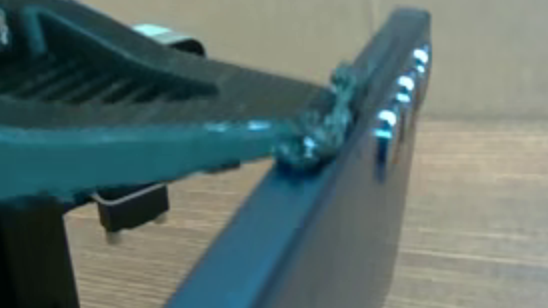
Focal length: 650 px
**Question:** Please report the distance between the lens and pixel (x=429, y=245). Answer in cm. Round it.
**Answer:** 41 cm.

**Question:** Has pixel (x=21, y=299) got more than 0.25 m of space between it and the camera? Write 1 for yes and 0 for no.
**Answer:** 0

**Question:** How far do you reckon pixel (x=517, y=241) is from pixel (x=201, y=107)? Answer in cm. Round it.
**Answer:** 35 cm.

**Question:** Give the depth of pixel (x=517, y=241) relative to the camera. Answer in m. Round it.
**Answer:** 0.39 m.

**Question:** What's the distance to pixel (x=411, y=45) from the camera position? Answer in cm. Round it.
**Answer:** 13 cm.

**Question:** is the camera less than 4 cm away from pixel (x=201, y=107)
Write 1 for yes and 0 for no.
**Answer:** 0

